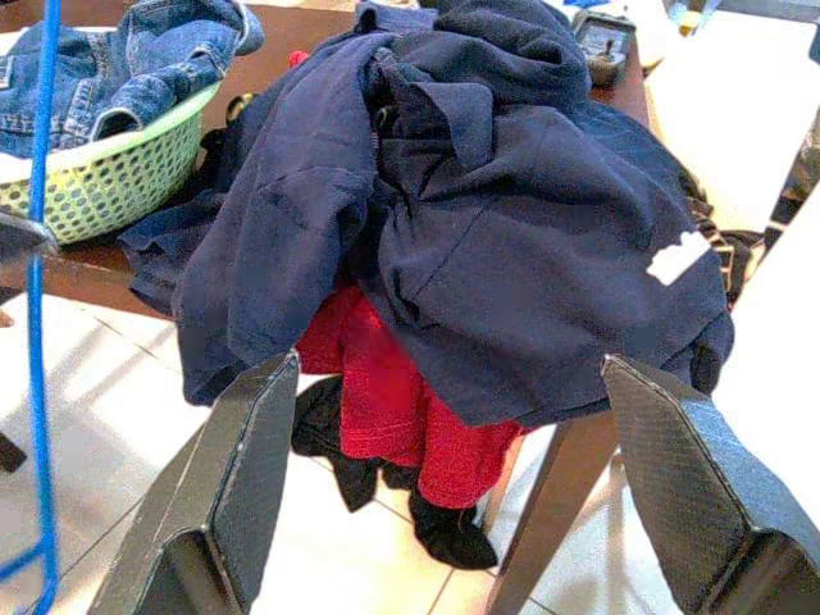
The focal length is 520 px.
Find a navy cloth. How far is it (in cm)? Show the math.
Pixel: (505, 212)
Endpoints: (218, 212), (688, 212)
Apparent span = 688 - 218 = 470 px
Real span: about 31.7 cm
Depth = focal length * real span / apparent span = 520 * 31.7 / 470 = 35.1 cm
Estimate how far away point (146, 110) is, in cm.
36.2
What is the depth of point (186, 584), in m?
0.067
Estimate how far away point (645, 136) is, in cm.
41.3
